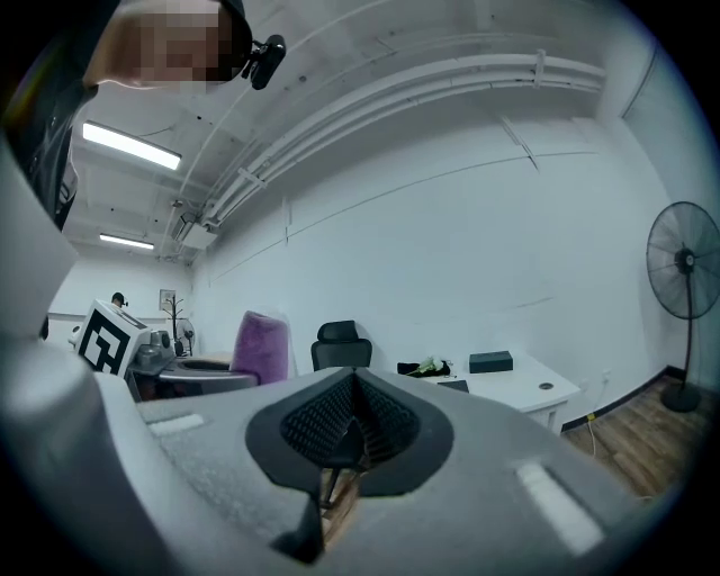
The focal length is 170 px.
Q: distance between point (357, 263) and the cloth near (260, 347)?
1.28m
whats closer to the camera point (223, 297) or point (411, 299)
Point (411, 299)
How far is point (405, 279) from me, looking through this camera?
1.22m
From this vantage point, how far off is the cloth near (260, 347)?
0.17m
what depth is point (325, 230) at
1.60m
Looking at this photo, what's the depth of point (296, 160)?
1.40m
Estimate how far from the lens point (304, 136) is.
1.23m
